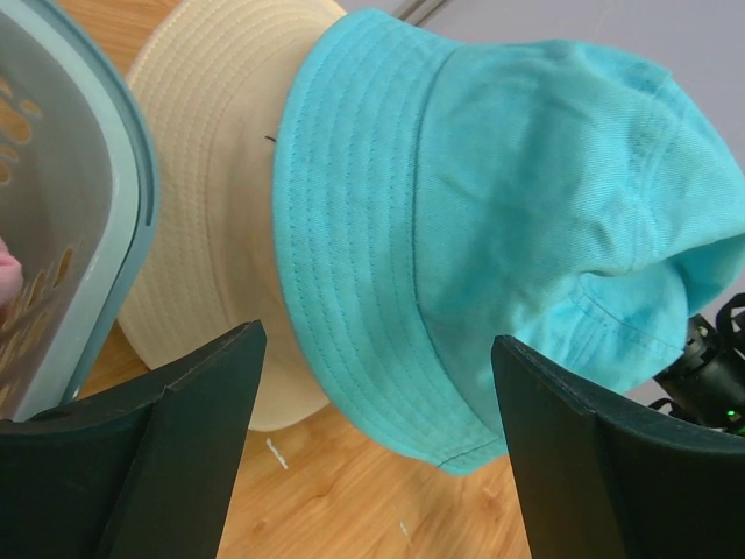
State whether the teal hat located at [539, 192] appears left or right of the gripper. right
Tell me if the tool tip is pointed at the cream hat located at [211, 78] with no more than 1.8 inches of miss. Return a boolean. false
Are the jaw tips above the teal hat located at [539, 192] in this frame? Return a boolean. false
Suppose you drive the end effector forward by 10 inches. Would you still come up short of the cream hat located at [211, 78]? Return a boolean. false
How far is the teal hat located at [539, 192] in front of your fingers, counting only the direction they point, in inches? around 1.5 inches
